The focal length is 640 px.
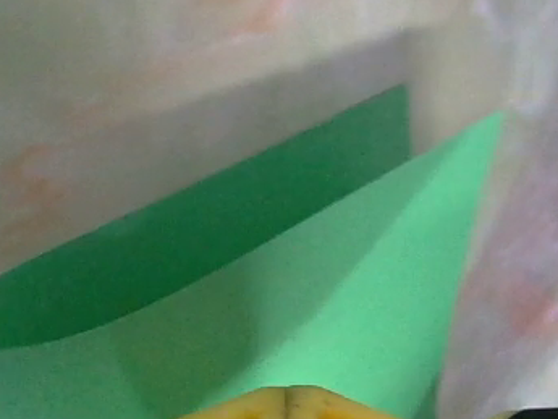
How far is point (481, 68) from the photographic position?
147 mm

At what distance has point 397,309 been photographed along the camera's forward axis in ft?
0.470

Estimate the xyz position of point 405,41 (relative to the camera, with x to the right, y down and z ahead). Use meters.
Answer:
(0.025, -0.034, 0.126)

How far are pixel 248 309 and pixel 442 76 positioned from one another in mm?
67

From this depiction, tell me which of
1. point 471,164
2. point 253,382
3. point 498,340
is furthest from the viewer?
point 498,340

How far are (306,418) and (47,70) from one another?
0.179 feet

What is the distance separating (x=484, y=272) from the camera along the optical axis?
16.8cm

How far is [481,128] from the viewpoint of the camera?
0.499ft

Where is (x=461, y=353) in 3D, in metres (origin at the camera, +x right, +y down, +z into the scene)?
(0.048, 0.038, 0.169)

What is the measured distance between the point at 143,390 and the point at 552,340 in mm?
156

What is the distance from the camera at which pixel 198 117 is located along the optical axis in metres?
0.097

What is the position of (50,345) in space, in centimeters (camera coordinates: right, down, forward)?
(-3.1, 1.9, 8.8)

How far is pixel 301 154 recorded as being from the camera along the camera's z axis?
113 millimetres

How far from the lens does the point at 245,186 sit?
0.106m

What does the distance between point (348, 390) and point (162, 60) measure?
0.271ft

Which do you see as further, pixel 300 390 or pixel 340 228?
pixel 340 228

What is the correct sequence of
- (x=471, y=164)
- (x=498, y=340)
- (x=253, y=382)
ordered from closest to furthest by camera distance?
1. (x=253, y=382)
2. (x=471, y=164)
3. (x=498, y=340)

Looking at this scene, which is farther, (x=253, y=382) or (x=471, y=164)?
(x=471, y=164)

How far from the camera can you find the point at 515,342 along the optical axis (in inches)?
7.50

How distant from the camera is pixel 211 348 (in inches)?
4.27

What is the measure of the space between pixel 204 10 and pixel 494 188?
0.099 metres

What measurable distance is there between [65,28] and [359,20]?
0.056 meters

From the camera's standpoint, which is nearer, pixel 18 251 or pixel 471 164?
pixel 18 251
